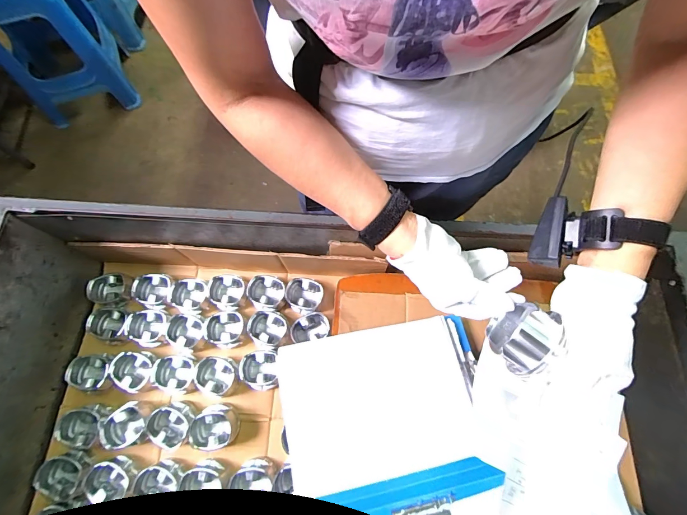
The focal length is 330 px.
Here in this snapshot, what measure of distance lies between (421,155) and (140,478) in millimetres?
683

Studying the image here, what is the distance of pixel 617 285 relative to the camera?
0.302 metres

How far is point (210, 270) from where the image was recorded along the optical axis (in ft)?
2.404

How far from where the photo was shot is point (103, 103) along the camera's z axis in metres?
1.318

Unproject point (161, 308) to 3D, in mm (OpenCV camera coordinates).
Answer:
(-373, 105, 678)

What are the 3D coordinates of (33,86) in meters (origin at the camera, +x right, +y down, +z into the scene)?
(-1.079, -0.595, 1.151)

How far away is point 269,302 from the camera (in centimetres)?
68.0

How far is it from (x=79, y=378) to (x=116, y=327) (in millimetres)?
104

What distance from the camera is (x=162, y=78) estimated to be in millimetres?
1421

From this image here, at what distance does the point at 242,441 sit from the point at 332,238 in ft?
1.343

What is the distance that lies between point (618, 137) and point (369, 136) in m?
0.219

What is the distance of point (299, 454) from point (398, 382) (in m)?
0.198

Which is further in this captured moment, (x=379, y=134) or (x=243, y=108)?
(x=379, y=134)

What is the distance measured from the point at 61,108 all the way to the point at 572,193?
1959mm

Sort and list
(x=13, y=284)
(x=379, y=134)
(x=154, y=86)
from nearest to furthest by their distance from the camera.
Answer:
1. (x=379, y=134)
2. (x=13, y=284)
3. (x=154, y=86)

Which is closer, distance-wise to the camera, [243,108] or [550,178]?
[243,108]

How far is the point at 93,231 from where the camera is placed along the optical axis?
22.65 inches

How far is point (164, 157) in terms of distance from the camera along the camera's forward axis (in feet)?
4.307

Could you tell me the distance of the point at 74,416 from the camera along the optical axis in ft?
1.944

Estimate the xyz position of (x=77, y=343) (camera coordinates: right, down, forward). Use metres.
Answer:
(-0.543, 0.176, 0.676)

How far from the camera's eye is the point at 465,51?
0.249 metres

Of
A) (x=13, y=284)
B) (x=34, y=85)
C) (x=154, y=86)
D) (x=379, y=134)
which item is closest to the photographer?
(x=379, y=134)

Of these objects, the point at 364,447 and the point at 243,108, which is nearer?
the point at 243,108
